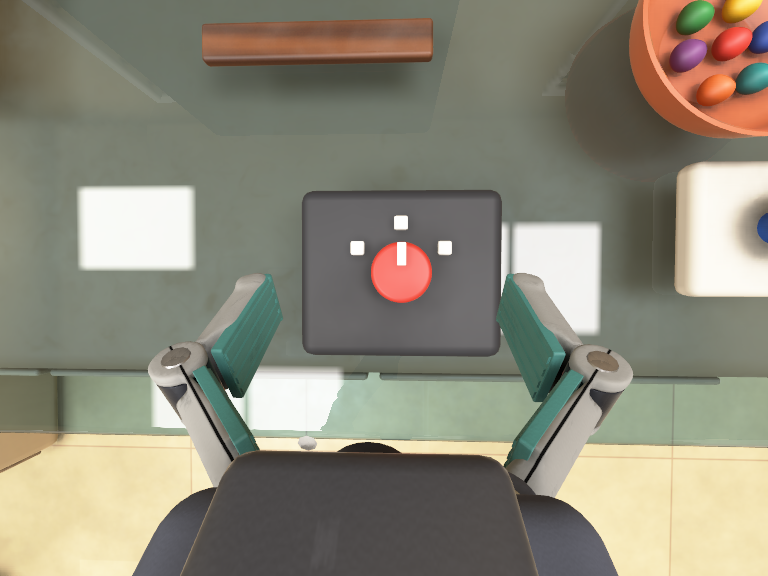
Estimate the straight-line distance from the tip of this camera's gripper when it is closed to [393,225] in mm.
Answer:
147

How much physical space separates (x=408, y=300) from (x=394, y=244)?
0.045m

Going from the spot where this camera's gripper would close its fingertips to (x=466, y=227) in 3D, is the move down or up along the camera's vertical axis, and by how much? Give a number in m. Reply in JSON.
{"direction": "up", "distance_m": 0.055}

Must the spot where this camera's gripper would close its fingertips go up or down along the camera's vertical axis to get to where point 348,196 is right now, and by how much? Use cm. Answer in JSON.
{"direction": "up", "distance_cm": 8.3}

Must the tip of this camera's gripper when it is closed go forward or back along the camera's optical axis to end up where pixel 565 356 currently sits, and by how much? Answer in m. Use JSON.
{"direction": "back", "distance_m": 0.039}

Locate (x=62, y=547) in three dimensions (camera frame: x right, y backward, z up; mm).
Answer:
(-1123, -1093, -906)

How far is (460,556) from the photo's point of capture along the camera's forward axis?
0.088 ft

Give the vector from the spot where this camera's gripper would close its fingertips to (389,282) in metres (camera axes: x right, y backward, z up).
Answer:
(0.003, -0.106, 0.008)

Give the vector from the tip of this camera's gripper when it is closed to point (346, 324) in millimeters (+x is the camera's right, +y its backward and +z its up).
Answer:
(-35, -138, -29)

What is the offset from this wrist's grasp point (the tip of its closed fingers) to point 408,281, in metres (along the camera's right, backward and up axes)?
(0.017, -0.105, 0.008)

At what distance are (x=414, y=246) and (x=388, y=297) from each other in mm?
44

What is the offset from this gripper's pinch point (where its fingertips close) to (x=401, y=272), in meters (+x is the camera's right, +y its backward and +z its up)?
(0.012, -0.106, 0.015)

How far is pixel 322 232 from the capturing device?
273 mm

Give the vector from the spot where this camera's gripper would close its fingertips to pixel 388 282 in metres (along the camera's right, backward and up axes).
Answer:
(0.002, -0.106, 0.008)

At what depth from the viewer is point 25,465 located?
109.1 cm

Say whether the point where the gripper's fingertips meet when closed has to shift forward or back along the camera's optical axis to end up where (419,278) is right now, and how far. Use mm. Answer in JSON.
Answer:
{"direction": "forward", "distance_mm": 105}

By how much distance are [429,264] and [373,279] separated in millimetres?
45

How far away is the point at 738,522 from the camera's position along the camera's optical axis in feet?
3.326

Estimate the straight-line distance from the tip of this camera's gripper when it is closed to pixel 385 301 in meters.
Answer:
0.137

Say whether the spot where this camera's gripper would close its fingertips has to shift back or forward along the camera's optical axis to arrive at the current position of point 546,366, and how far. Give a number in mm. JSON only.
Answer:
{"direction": "back", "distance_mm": 40}
